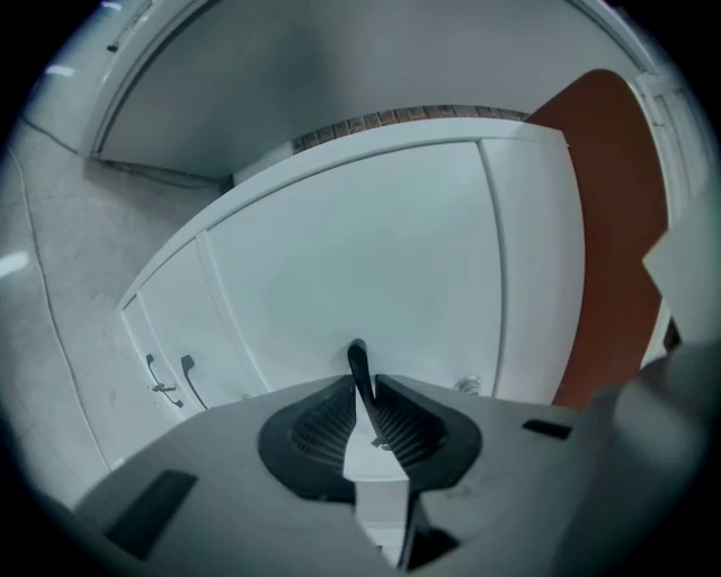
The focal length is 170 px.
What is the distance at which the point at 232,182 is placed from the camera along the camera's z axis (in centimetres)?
50.3

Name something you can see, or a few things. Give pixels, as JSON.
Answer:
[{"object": "thin dark drawer handle", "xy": [357, 364]}, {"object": "small lock", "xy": [469, 387]}]

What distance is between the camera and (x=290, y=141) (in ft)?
1.516

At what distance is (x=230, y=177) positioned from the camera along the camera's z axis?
497mm
